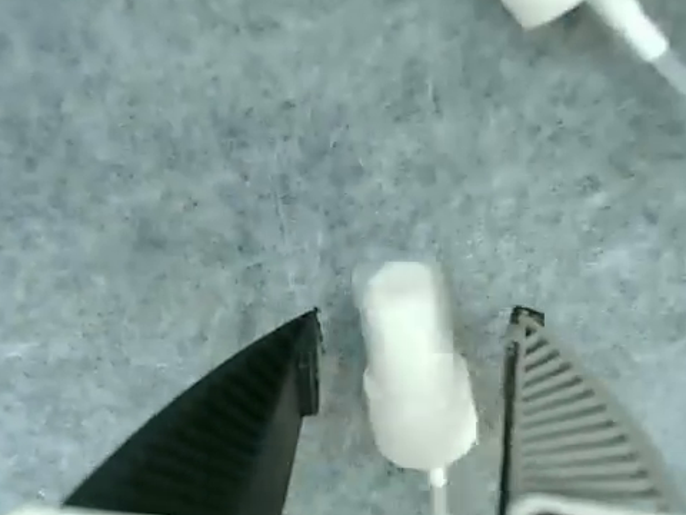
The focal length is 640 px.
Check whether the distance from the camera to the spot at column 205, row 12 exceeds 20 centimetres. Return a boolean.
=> False
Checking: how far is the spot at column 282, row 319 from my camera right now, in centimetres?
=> Maybe 14.1 centimetres.
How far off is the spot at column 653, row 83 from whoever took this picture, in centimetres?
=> The camera is 11.2 centimetres from the spot at column 653, row 83.
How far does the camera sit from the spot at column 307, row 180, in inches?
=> The spot at column 307, row 180 sits about 4.9 inches away.
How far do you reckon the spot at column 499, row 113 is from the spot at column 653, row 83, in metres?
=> Close to 0.026 metres.
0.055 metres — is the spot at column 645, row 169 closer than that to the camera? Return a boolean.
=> False
